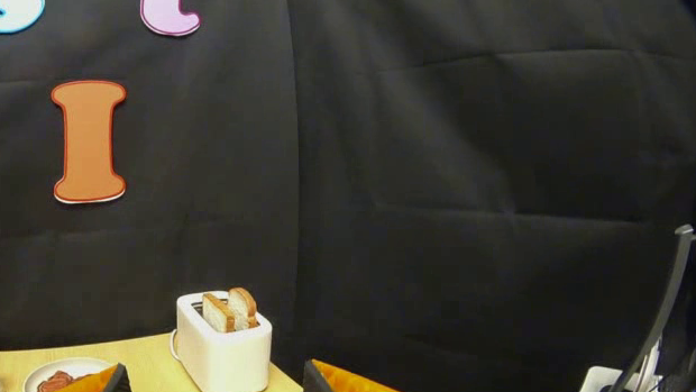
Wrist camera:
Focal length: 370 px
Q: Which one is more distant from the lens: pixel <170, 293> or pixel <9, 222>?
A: pixel <170, 293>
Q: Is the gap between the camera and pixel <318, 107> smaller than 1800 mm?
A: yes
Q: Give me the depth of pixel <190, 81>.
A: approx. 743 mm
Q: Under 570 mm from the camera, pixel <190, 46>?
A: no
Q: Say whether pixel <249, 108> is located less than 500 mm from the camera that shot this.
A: no
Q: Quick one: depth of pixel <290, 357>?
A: approx. 990 mm
